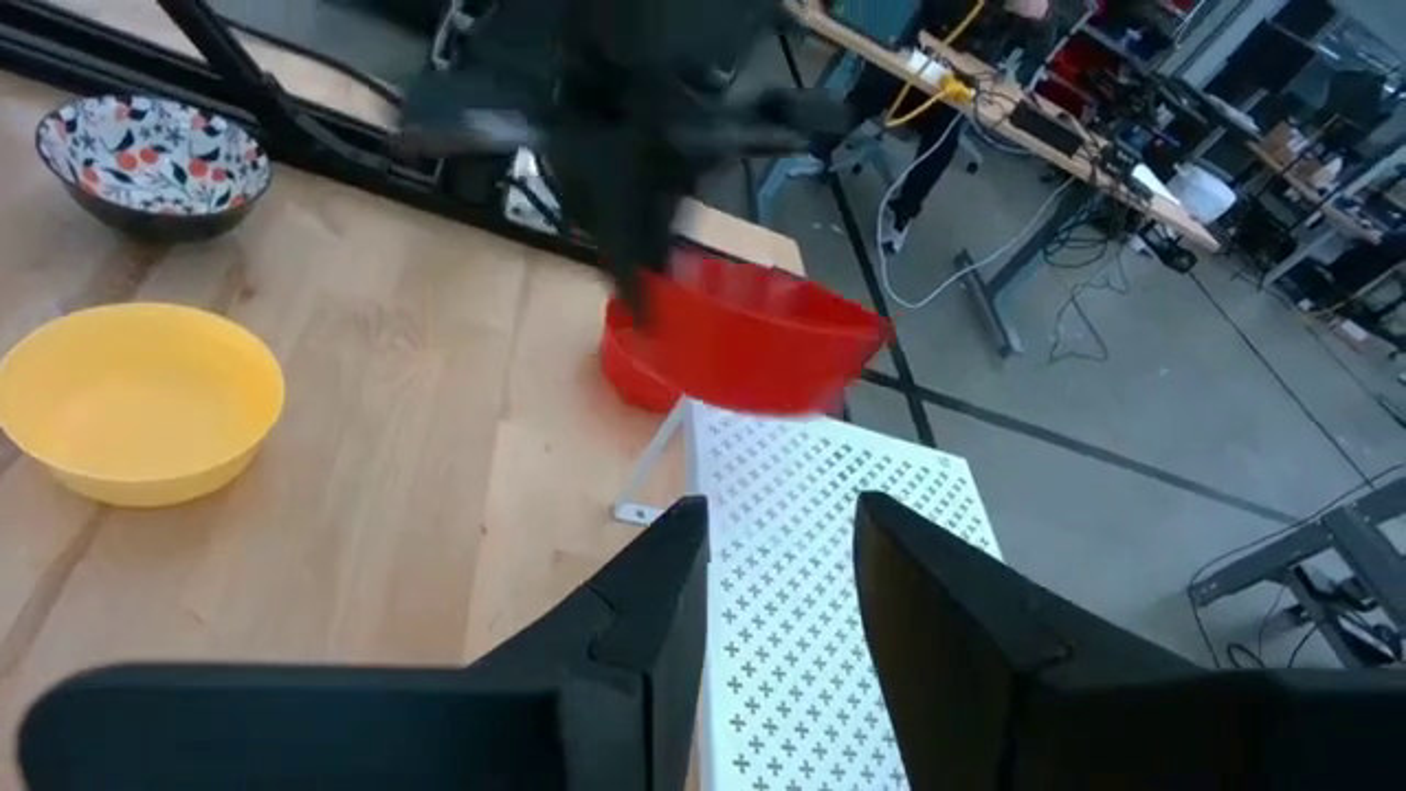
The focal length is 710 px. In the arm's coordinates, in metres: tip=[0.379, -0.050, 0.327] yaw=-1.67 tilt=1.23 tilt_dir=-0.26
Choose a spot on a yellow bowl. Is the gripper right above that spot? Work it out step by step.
Yellow bowl: pixel (139, 383)
Spot straight below the gripper: below the picture
Error right in the picture ≈ -0.230 m
Error up in the picture ≈ 0.235 m
Picture right, in the arm's axes = (cos(yaw), sin(yaw)) = (cos(-1.67), sin(-1.67)) = (-0.099, -0.995)
Picture up, in the arm's axes = (-sin(yaw), cos(yaw)) = (0.995, -0.099)
Move = error right × picture right + error up × picture up = -0.230 × (-0.099, -0.995) + 0.235 × (0.995, -0.099) = (0.257, 0.206) m
Target = tip + move = (0.379, -0.050) + (0.257, 0.206) = (0.636, 0.156) m
Length of the move = √(0.257² + 0.206²) = 0.329 m
Lined up (within 0.02 m)? 0.329 ≥ 0.02, so no
